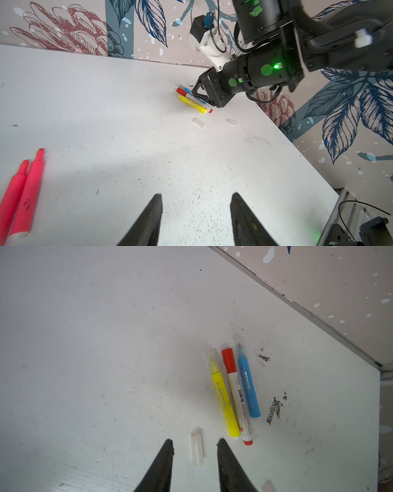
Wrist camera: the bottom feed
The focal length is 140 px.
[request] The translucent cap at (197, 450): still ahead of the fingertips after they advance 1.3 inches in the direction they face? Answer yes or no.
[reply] Yes
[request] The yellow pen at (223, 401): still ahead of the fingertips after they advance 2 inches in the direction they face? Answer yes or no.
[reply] Yes
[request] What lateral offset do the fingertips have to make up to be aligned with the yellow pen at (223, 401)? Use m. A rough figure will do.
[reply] Right 0.04 meters
